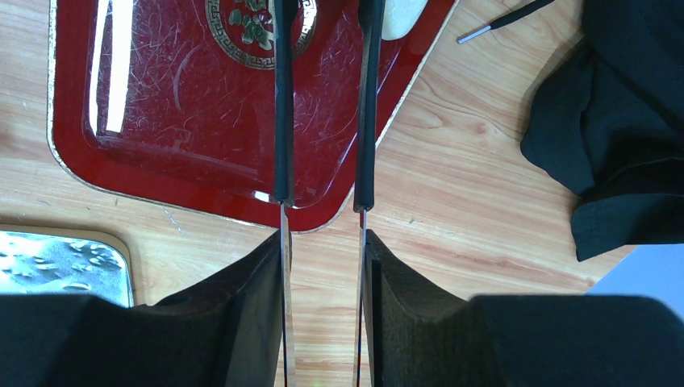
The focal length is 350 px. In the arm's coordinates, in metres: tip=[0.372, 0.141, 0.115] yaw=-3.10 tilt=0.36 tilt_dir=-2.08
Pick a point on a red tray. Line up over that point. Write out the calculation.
Red tray: at (160, 104)
Spot straight below the gripper: (303, 146)
Error right in the picture ≈ -0.079 m
Error up in the picture ≈ 0.034 m
Picture right, in the arm's axes = (cos(yaw), sin(yaw)) = (cos(-3.10), sin(-3.10)) = (-0.999, -0.042)
Picture up, in the arm's axes = (-sin(yaw), cos(yaw)) = (0.042, -0.999)
Move = error right · picture right + error up · picture up = -0.079 · (-0.999, -0.042) + 0.034 · (0.042, -0.999) = (0.080, -0.031) m
New position = tip + move = (0.372, 0.141) + (0.080, -0.031) = (0.452, 0.110) m
Length of the move = √(0.080² + (-0.031)²) = 0.086 m
Lined up already (within 0.02 m)? 0.086 ≥ 0.02, so no
